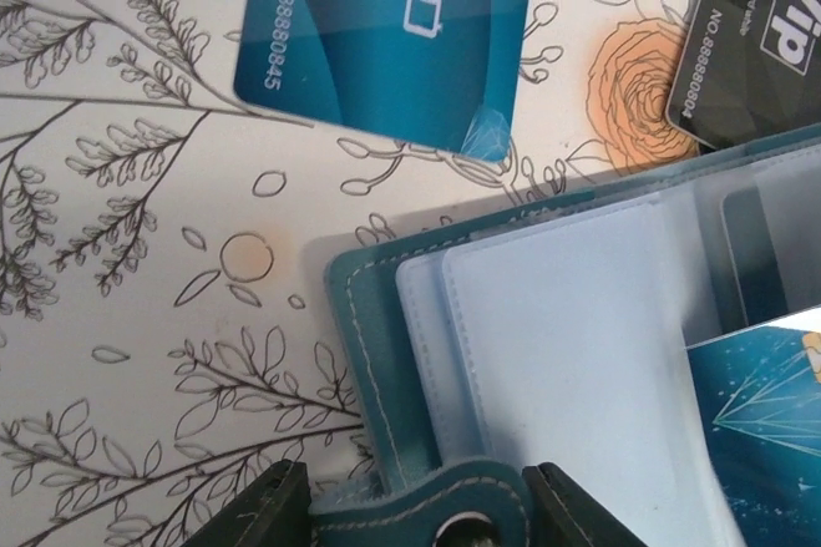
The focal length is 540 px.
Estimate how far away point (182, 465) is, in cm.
9.3
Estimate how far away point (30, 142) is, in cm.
8.6
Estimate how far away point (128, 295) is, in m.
0.091
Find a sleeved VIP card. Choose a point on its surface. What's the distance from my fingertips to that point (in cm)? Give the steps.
Where the fingertips would meet: at (417, 492), depth ~ 9.5 cm
Sleeved VIP card: at (395, 69), depth ~ 10.3 cm
Forward = object depth - fingertip depth = 10.3 - 9.5 = 0.8 cm
Right of the fingertips ~ -0.4 cm
Down from the fingertips ~ -7.8 cm
Distance = sqrt(forward**2 + right**2 + down**2) = sqrt(0.8**2 + (-0.4)**2 + (-7.8)**2) = 7.9 cm
